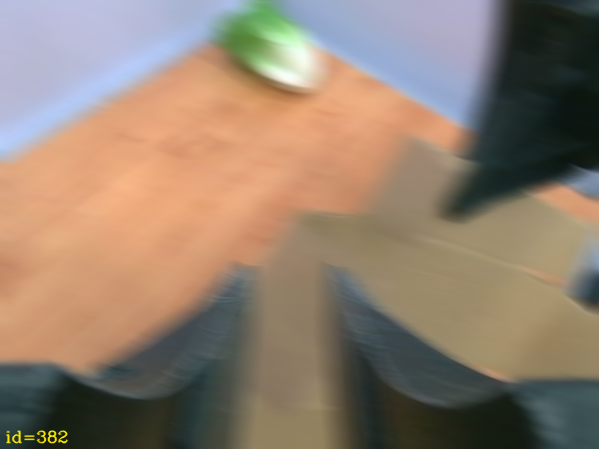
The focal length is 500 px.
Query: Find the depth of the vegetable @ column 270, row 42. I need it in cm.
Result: Its depth is about 76.6 centimeters.
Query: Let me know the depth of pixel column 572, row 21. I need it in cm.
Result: Approximately 22.3 centimeters.
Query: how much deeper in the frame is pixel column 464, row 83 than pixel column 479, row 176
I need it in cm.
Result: Estimated 59.3 centimeters.
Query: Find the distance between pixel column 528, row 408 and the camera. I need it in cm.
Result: 3.2 centimeters.
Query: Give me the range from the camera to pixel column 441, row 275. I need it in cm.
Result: Looks like 30.9 centimeters.
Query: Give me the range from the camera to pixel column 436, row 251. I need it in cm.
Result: Its depth is about 29.4 centimeters.
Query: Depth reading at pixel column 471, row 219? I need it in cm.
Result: Looks like 29.3 centimeters.
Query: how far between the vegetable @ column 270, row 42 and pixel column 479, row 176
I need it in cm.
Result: Straight line: 58.1 centimeters.
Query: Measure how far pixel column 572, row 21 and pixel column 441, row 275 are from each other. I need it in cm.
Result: 15.5 centimeters
